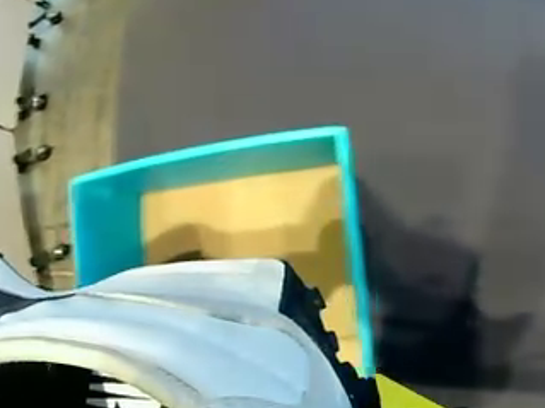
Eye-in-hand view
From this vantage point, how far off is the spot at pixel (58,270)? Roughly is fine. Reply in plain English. Along the camera's viewing axis, the spot at pixel (58,270) is 1.46 m out.
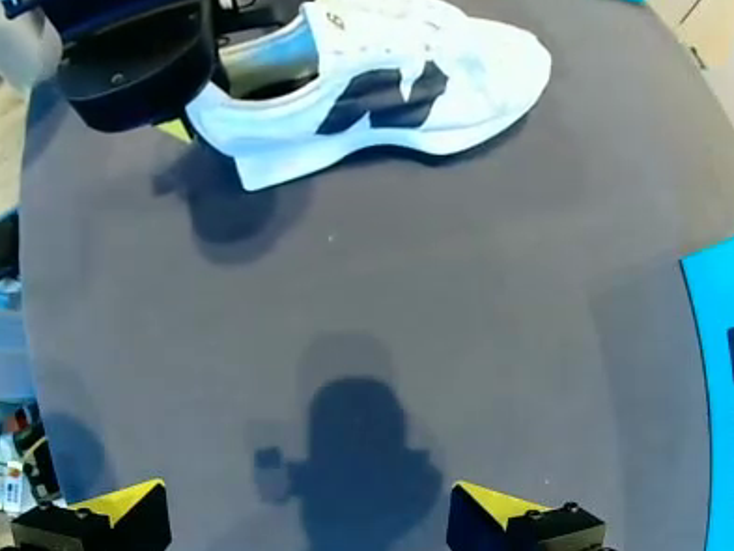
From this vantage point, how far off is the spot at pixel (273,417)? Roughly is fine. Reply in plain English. Along the camera's viewing axis, the spot at pixel (273,417) is 0.27 m out.
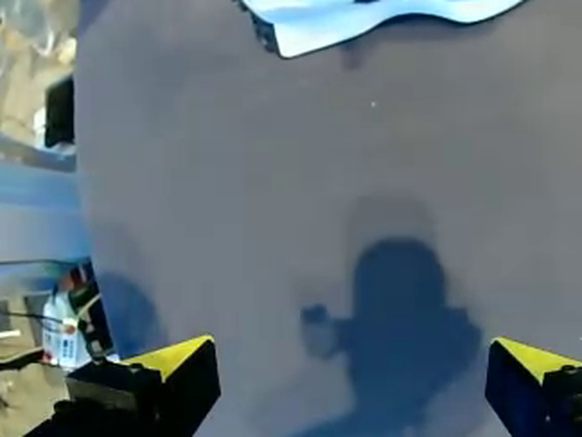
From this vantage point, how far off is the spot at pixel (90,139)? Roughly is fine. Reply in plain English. Along the camera's viewing axis, the spot at pixel (90,139) is 0.36 m out.
